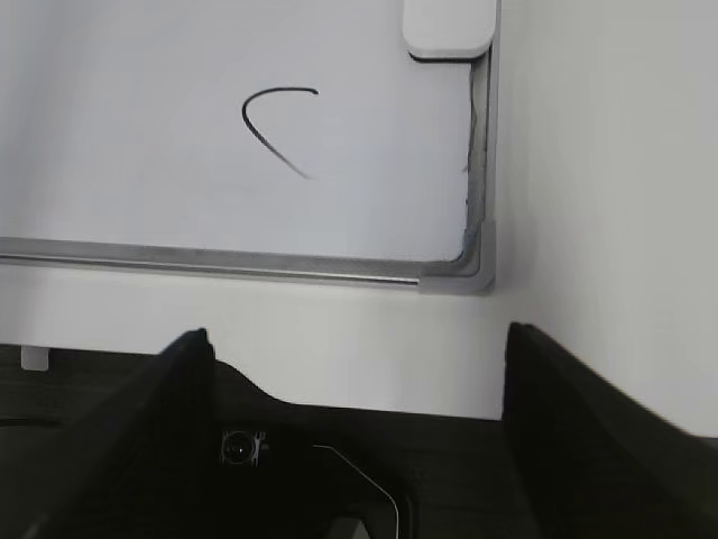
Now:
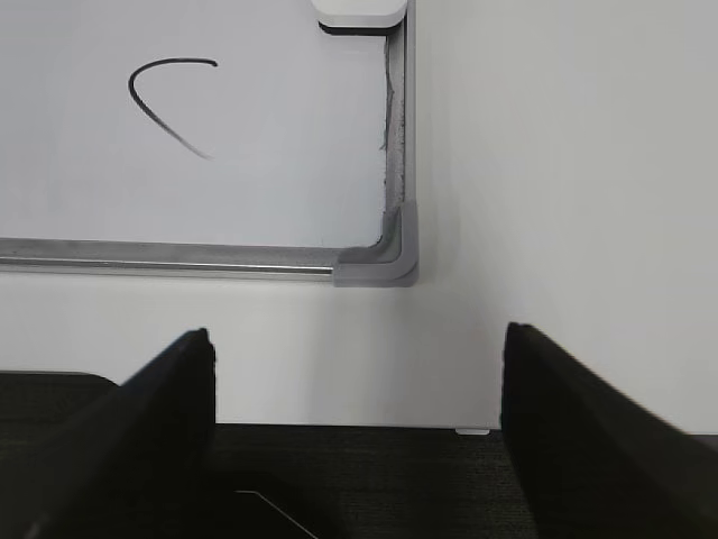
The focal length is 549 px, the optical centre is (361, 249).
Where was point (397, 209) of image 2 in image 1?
[477, 228]
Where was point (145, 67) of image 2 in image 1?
[255, 96]
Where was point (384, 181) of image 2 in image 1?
[465, 201]
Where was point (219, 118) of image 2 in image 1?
[319, 142]
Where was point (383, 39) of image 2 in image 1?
[468, 67]
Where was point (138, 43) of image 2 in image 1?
[249, 73]
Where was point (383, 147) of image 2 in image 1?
[465, 170]
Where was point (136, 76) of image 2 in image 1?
[248, 105]
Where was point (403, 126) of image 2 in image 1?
[484, 149]
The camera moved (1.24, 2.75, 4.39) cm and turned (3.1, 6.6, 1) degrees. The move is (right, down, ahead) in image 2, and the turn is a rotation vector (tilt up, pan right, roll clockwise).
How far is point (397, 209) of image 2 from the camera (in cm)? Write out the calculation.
In image 1: (477, 228)
Lens distortion: small
Corrected for the turn = (477, 228) rotated by (-3.1, -6.6, -1) degrees = (412, 256)
Shift in y = 256 − 209 = 47 px
Pixels from centre = 256 − 249 = 7 px
Depth = (focal length × move down − pixels from centre × move ahead) ÷ shift = (549 × 2.75 − 7 × 4.39) ÷ 47 = (1509.75 − 30.73) ÷ 47 = 1479.02 ÷ 47 = 31.5 cm
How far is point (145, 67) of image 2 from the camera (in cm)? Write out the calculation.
In image 1: (255, 96)
Lens distortion: small
Corrected for the turn = (255, 96) rotated by (-3.1, -6.6, -1) degrees = (187, 126)
Shift in y = 126 − 67 = 59 px
Pixels from centre = 126 − 249 = -123 px
Depth = (focal length × move down − pixels from centre × move ahead) ÷ shift = (549 × 2.75 − (-123) × 4.39) ÷ 59 = (1509.75 − (-539.97)) ÷ 59 = 2049.72 ÷ 59 = 34.7 cm
